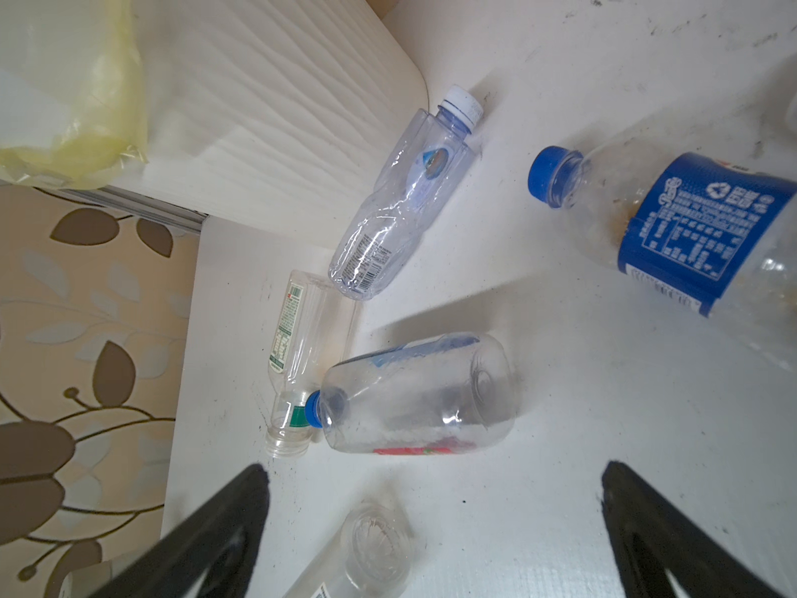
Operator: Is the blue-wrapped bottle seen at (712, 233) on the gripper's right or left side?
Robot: Easy: right.
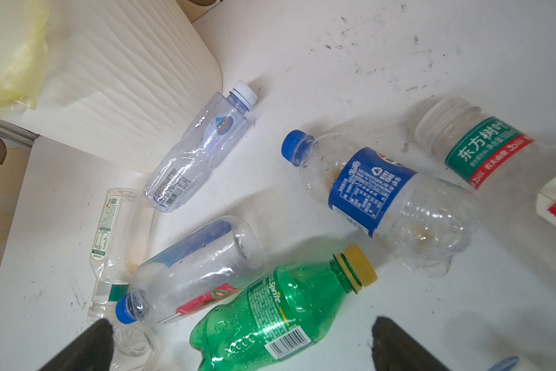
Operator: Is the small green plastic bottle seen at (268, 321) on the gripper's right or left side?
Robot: Easy: right.
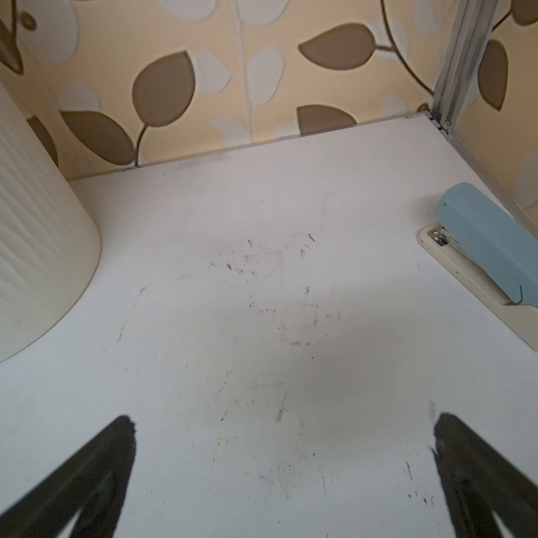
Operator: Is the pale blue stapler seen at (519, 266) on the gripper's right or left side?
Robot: Easy: right.
